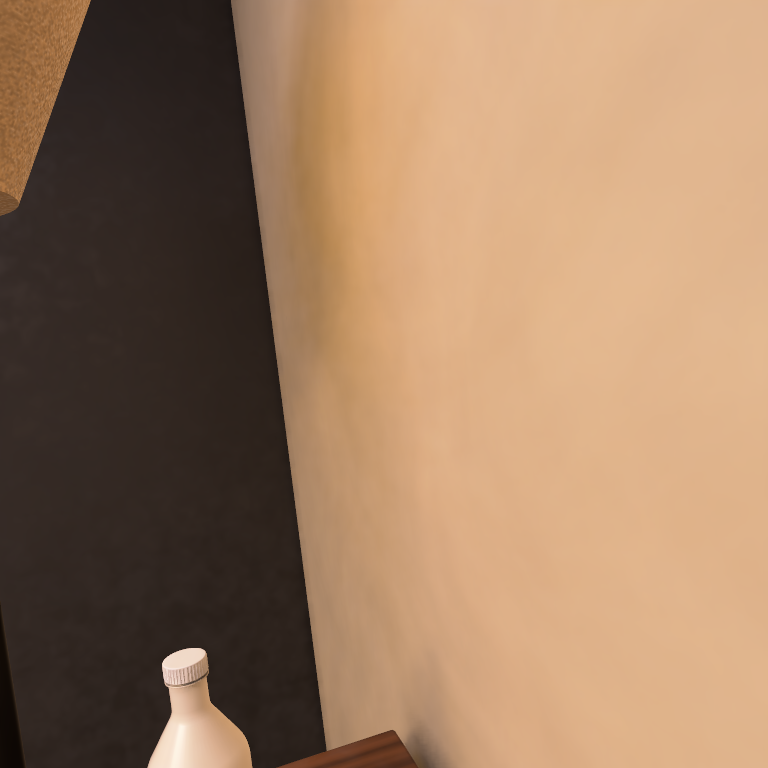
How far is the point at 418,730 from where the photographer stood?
3.045 ft

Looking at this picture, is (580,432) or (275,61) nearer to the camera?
(580,432)

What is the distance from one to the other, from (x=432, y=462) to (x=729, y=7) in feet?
1.729

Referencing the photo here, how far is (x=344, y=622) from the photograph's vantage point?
1.302m

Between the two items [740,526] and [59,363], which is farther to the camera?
[59,363]

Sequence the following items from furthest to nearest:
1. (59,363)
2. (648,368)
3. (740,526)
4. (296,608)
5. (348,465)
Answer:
(296,608), (59,363), (348,465), (648,368), (740,526)

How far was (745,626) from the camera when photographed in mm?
349

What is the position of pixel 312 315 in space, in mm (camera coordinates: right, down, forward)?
(-138, -132, 1216)

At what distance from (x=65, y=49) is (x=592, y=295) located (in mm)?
652

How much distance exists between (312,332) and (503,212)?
748mm

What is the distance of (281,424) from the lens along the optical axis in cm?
166.4

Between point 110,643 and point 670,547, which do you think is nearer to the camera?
point 670,547

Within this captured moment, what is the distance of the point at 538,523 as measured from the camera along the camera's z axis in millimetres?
539

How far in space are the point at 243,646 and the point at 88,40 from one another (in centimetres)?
154.0

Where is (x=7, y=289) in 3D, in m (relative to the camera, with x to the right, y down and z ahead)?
(-0.865, -0.217, 1.452)

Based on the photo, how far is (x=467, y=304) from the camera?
0.609 meters

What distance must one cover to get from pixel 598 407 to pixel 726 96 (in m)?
0.206

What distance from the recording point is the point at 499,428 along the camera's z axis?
581 mm

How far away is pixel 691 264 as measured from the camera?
35.2 cm

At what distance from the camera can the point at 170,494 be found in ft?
5.168

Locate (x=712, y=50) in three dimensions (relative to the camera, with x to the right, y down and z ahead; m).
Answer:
(0.167, -0.170, 0.322)

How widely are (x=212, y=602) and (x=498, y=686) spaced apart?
3.722 feet

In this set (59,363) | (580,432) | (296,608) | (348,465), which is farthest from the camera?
(296,608)
